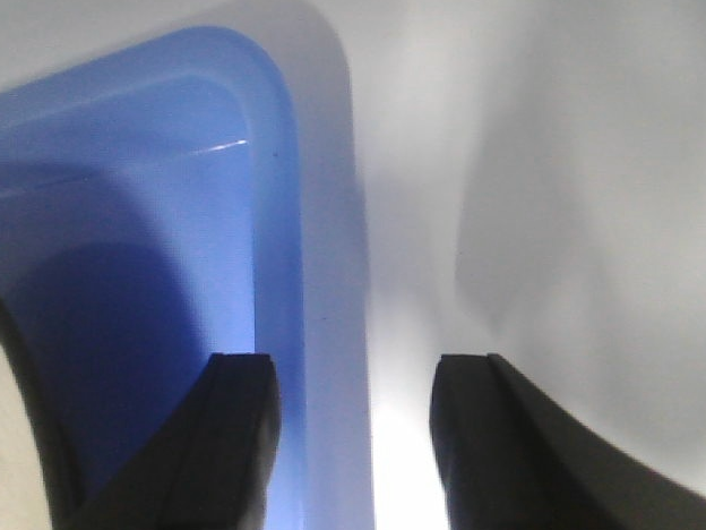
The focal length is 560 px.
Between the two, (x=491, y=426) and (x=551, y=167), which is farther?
(x=551, y=167)

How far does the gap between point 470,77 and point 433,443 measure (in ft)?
0.359

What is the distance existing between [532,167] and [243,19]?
0.376ft

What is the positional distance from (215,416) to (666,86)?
0.139 meters

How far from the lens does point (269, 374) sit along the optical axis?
10.3 centimetres

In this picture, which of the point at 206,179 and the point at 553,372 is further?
the point at 206,179

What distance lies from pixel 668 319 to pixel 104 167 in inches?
7.23

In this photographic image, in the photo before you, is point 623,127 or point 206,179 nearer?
point 623,127

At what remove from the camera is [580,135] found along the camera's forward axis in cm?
15.5

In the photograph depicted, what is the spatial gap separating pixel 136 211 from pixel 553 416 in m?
0.165

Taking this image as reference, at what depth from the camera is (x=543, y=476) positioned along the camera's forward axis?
0.251 feet

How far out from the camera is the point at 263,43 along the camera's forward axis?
0.195 meters

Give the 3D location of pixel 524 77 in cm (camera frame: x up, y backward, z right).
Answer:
(5.5, -16.3, 5.0)

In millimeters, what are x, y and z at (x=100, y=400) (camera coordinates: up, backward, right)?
(-47, -198, -88)

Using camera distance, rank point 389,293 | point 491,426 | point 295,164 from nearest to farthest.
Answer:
point 491,426
point 295,164
point 389,293

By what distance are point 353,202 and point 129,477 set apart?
0.368 feet

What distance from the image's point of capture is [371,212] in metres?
0.174

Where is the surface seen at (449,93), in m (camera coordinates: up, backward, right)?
(0.053, -0.170, 0.030)

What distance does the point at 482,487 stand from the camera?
7.7 cm

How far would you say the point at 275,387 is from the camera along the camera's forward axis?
0.106 meters

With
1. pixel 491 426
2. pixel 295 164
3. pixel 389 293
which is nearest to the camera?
pixel 491 426

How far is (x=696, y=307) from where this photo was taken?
142 mm

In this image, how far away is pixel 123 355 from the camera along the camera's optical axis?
196 millimetres
